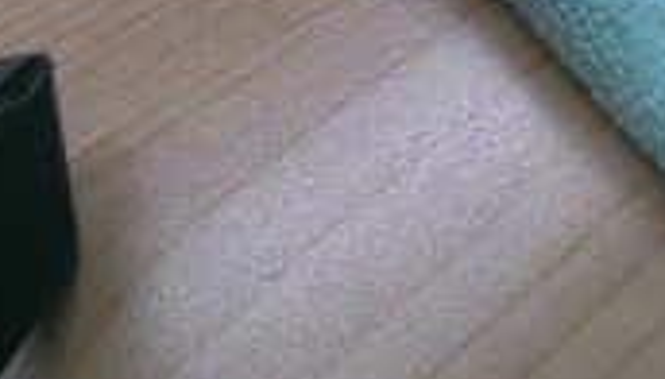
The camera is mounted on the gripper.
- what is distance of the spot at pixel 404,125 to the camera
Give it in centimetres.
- approximately 10.3 centimetres
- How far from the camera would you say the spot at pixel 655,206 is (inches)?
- approximately 3.8 inches
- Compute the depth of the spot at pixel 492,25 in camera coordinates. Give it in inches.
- approximately 4.2 inches
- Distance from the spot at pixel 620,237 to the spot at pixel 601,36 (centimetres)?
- approximately 2.4 centimetres
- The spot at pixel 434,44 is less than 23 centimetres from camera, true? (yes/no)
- yes
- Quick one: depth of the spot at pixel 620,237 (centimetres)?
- approximately 9.7 centimetres
